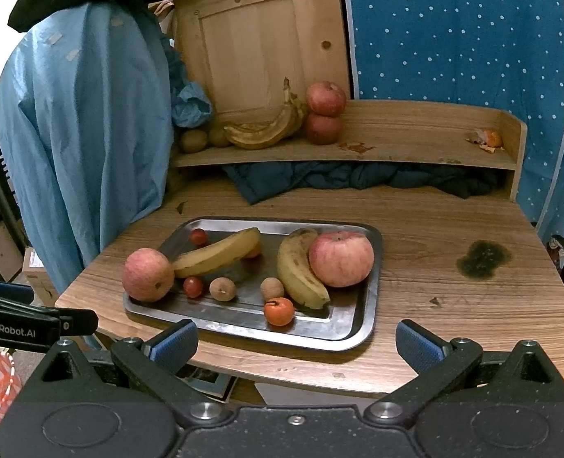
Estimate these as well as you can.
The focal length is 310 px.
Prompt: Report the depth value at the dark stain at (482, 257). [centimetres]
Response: 32.8

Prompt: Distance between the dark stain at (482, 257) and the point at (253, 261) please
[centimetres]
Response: 29.8

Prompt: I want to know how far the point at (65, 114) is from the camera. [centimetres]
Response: 39.5

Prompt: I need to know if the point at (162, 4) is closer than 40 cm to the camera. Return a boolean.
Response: false

